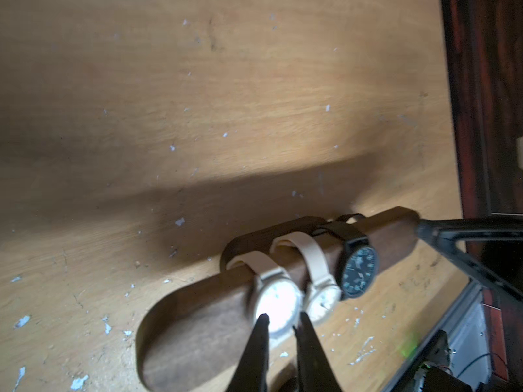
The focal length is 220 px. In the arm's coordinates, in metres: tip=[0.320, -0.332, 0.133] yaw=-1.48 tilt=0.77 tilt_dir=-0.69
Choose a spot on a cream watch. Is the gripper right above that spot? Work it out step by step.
Cream watch: at (277, 304)
Spot straight below the gripper: (254, 304)
Offset right in the picture: about 0.013 m
Offset up in the picture: about -0.002 m
Picture right, in the arm's axes = (cos(yaw), sin(yaw)) = (cos(-1.48), sin(-1.48)) = (0.091, -0.996)
Picture up, in the arm's axes = (-sin(yaw), cos(yaw)) = (0.996, 0.091)
Move = offset right * picture right + offset up * picture up = 0.013 * (0.091, -0.996) + (-0.002) * (0.996, 0.091) = (-0.001, -0.013) m
Target = tip + move = (0.320, -0.332) + (-0.001, -0.013) = (0.319, -0.345) m
Distance to move = sqrt((-0.001)^2 + (-0.013)^2) = 0.013 m
Lined up (within 0.02 m)? 0.013 < 0.02, so yes
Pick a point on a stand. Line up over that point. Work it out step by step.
Stand: at (195, 325)
Spot straight below the gripper: (254, 304)
Offset right in the picture: about -0.028 m
Offset up in the picture: about -0.006 m
Picture right, in the arm's axes = (cos(yaw), sin(yaw)) = (cos(-1.48), sin(-1.48)) = (0.091, -0.996)
Picture up, in the arm's axes = (-sin(yaw), cos(yaw)) = (0.996, 0.091)
Move = offset right * picture right + offset up * picture up = -0.028 * (0.091, -0.996) + (-0.006) * (0.996, 0.091) = (-0.009, 0.027) m
Target = tip + move = (0.320, -0.332) + (-0.009, 0.027) = (0.311, -0.305) m
Distance to move = sqrt((-0.009)^2 + 0.027^2) = 0.028 m
Lined up to begin with (within 0.02 m)? 0.028 >= 0.02, so no
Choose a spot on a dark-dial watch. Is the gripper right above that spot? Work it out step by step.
Dark-dial watch: at (360, 271)
Spot straight below the gripper: (254, 304)
Offset right in the picture: about 0.088 m
Offset up in the picture: about 0.003 m
Picture right, in the arm's axes = (cos(yaw), sin(yaw)) = (cos(-1.48), sin(-1.48)) = (0.091, -0.996)
Picture up, in the arm's axes = (-sin(yaw), cos(yaw)) = (0.996, 0.091)
Move = offset right * picture right + offset up * picture up = 0.088 * (0.091, -0.996) + 0.003 * (0.996, 0.091) = (0.011, -0.087) m
Target = tip + move = (0.320, -0.332) + (0.011, -0.087) = (0.331, -0.419) m
Distance to move = sqrt(0.011^2 + (-0.087)^2) = 0.088 m
Lined up (within 0.02 m)? 0.088 >= 0.02, so no
